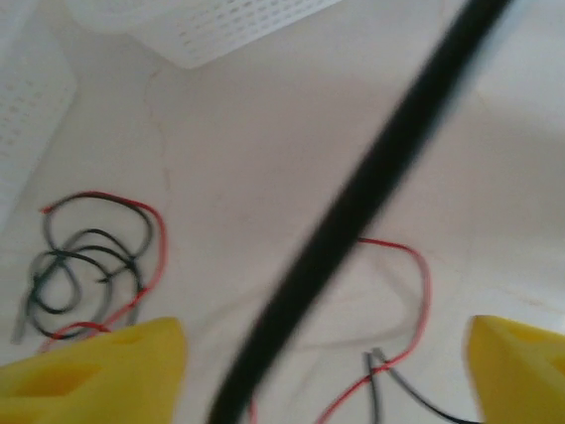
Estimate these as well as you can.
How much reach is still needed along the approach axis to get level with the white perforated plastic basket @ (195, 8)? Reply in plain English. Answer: 7.9 in in the pointing direction.
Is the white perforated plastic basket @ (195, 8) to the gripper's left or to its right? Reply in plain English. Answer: My answer: left.
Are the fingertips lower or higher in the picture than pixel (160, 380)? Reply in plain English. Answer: The fingertips are higher in the picture.
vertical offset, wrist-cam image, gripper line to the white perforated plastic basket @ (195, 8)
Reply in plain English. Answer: Should be 2.8 in up.
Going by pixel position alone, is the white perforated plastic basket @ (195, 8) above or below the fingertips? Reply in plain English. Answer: In the picture, the white perforated plastic basket @ (195, 8) is above the fingertips.
